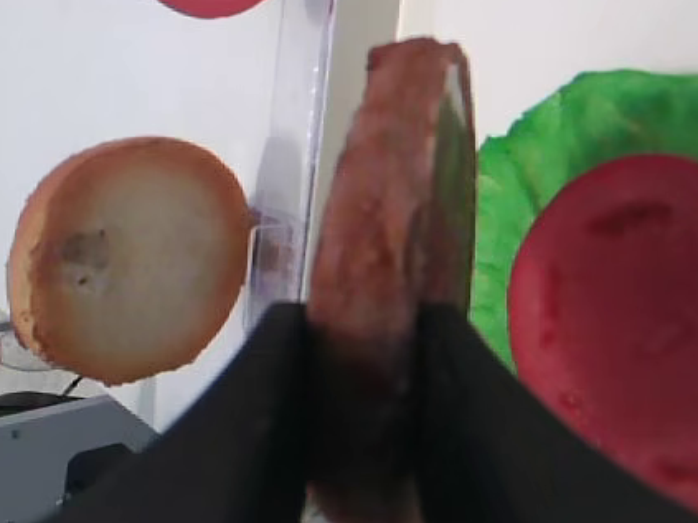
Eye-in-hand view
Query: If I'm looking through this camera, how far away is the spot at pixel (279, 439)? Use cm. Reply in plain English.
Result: The estimated depth of the spot at pixel (279, 439) from the camera is 9 centimeters.
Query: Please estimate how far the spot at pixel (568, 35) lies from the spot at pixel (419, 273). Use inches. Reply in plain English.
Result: As the crow flies, the spot at pixel (568, 35) to the spot at pixel (419, 273) is 6 inches.
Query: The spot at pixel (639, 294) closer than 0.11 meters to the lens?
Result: No.
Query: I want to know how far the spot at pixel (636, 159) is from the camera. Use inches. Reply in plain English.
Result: The spot at pixel (636, 159) is at a depth of 7 inches.
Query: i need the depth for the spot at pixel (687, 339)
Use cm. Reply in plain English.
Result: Seen from the camera, the spot at pixel (687, 339) lies at a depth of 18 centimeters.
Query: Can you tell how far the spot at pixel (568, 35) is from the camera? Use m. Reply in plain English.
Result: The depth of the spot at pixel (568, 35) is 0.23 meters.
